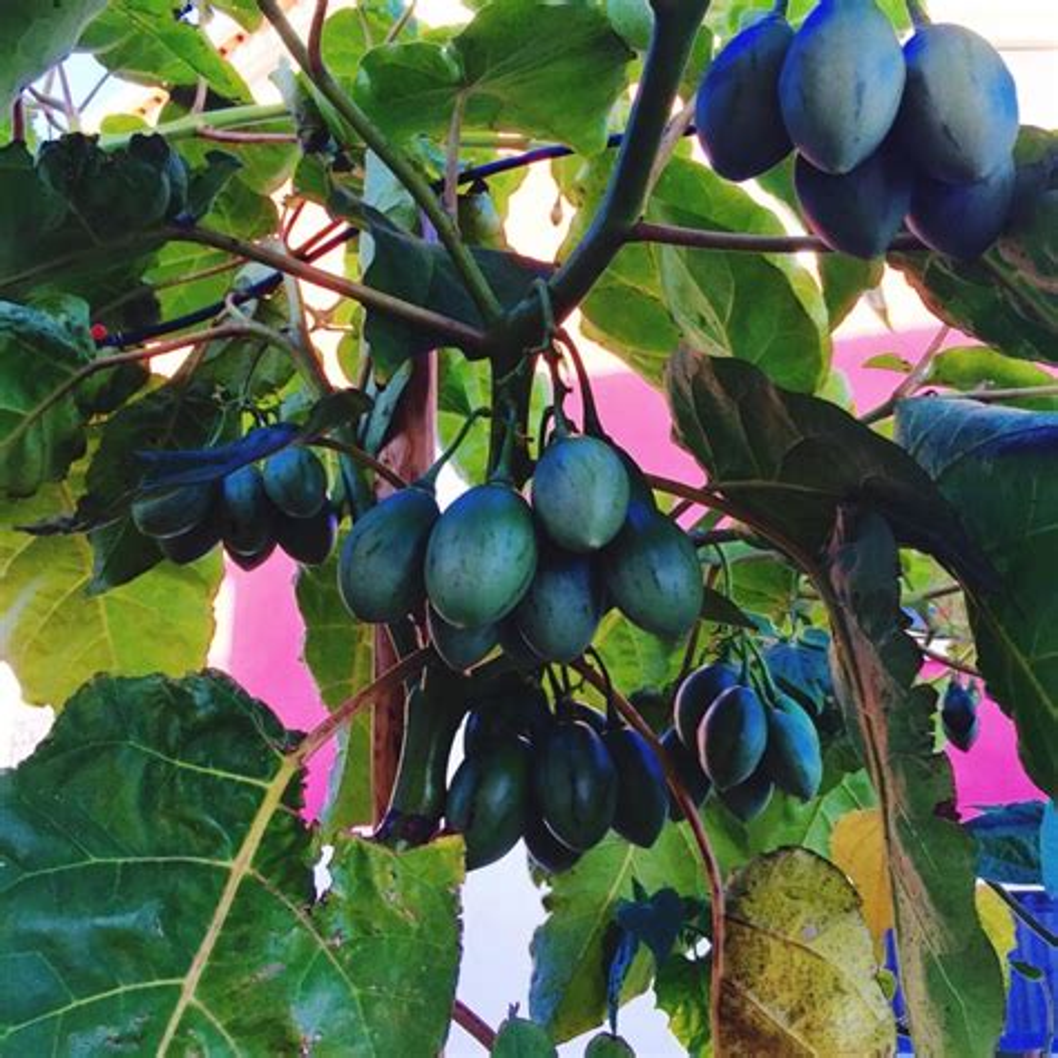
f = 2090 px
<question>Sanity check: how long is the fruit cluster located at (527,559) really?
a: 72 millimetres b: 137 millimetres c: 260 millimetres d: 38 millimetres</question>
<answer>b</answer>
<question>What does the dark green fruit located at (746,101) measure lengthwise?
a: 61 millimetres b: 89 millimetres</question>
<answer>a</answer>
